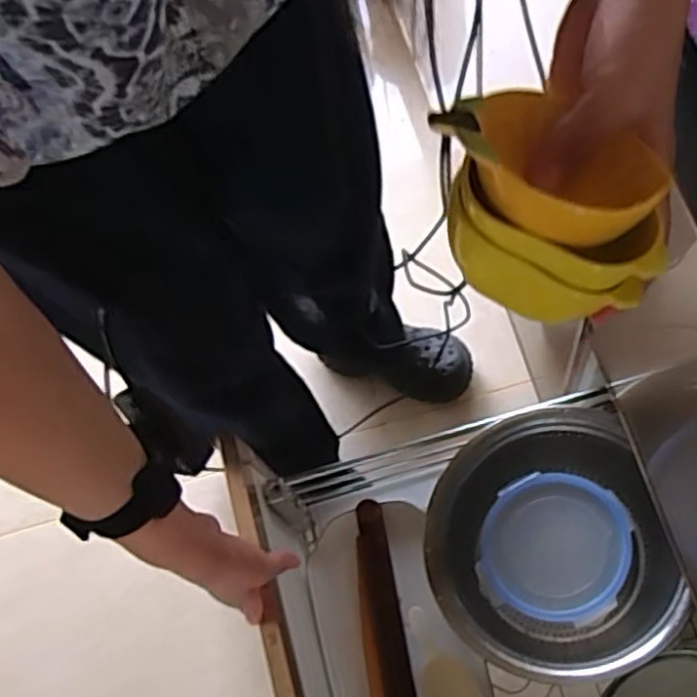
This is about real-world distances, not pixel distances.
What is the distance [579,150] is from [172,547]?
356 mm

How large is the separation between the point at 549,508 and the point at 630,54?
48.7 cm

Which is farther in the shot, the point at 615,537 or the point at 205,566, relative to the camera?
the point at 615,537

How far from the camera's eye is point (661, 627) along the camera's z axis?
582 millimetres

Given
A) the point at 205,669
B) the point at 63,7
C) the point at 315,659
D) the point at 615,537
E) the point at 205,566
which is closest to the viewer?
the point at 63,7

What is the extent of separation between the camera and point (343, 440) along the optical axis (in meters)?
1.075

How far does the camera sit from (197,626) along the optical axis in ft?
3.325

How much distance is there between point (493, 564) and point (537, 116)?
48.9 cm

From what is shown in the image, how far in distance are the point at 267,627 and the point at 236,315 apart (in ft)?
1.005

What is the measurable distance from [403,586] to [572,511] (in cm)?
22.3

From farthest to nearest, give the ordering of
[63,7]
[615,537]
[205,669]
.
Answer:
[205,669]
[615,537]
[63,7]

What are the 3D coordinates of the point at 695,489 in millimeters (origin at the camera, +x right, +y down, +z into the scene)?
(390, 156, 693)

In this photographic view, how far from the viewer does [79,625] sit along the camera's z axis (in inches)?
41.89

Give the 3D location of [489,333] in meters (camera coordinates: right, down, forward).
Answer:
(0.242, -0.016, 1.138)

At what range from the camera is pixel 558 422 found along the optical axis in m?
0.697

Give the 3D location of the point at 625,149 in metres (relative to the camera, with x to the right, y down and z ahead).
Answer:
(0.124, -0.084, 0.307)

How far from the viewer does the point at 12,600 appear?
1096mm

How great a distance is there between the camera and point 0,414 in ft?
1.255

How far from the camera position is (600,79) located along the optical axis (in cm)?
31.6

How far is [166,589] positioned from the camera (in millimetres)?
1056

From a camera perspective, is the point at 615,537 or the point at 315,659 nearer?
the point at 615,537

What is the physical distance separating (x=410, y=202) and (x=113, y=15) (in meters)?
1.199
